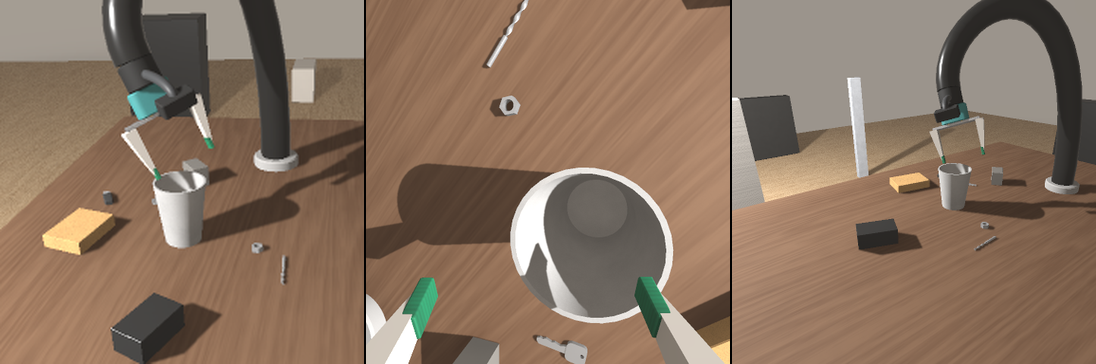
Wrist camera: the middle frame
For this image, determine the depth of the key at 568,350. 9.8in, roughly.
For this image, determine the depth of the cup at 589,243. 8.6in, roughly.
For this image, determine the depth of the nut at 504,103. 9.4in, roughly.
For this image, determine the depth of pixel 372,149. 11.4in, roughly.
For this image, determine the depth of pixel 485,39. 9.5in, roughly.
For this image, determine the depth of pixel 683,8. 7.9in, roughly.
